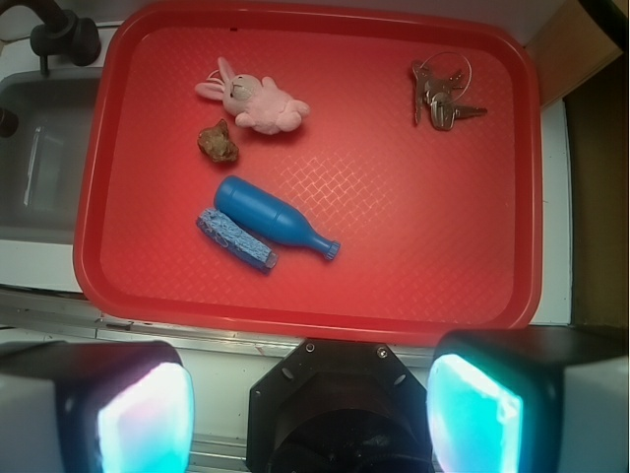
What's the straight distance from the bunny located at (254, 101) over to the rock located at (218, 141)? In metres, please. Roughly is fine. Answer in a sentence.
The vector from the bunny located at (254, 101) to the rock located at (218, 141) has a length of 0.05 metres.
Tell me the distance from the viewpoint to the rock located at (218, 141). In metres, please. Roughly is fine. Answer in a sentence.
Looking through the camera, the rock located at (218, 141) is about 0.27 metres away.
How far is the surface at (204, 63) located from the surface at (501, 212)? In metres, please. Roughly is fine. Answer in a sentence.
Going straight from the surface at (204, 63) to the surface at (501, 212) covers 0.31 metres.
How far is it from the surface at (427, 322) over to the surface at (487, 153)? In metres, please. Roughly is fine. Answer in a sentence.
The 3D distance between the surface at (427, 322) and the surface at (487, 153) comes to 0.16 metres.
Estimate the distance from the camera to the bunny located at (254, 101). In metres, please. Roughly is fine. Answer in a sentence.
In camera coordinates, the bunny located at (254, 101) has a depth of 0.27 metres.
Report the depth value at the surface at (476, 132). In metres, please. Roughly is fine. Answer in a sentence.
Relative to the camera, the surface at (476, 132) sits at a depth of 0.29 metres.
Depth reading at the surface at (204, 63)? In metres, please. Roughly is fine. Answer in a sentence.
Measured from the camera, the surface at (204, 63) is 0.31 metres away.
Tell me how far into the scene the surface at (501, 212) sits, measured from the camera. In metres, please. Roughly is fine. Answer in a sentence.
The distance from the camera to the surface at (501, 212) comes out to 0.28 metres.
